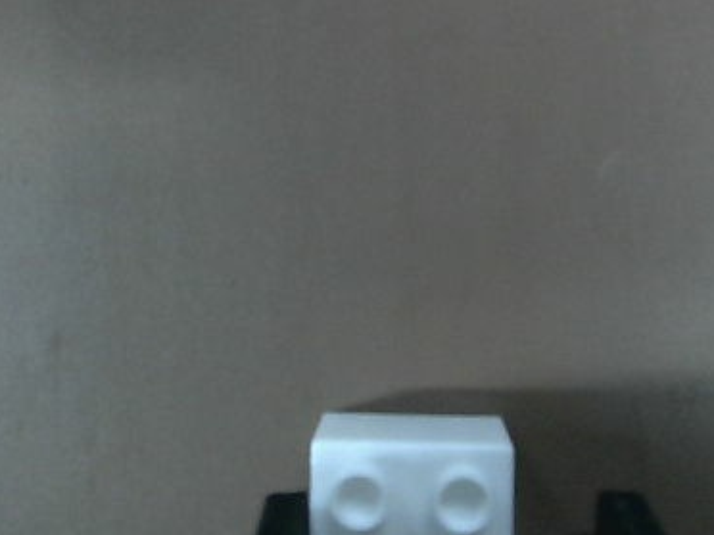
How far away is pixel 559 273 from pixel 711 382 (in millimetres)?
33

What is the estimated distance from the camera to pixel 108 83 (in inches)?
6.29

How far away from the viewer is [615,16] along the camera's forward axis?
15.2 centimetres

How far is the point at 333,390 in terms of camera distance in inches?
6.38

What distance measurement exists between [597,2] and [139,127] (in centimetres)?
8.4

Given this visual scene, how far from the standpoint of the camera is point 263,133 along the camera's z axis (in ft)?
0.520

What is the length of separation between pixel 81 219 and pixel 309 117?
0.045 meters

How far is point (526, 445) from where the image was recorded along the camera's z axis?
6.32 inches

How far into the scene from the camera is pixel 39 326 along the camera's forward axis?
16.4cm

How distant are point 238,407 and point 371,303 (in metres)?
0.030

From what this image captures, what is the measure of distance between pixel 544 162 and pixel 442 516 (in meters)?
0.063

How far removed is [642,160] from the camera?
154mm

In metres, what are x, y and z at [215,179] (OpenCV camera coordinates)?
(-0.025, -0.016, 0.160)

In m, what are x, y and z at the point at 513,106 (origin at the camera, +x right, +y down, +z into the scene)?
(0.028, -0.029, 0.155)

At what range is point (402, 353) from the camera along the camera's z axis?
16.1cm

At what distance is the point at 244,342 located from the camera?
16.2cm

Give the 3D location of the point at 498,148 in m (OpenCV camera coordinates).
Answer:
(0.025, -0.021, 0.156)

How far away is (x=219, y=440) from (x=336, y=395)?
0.023 m
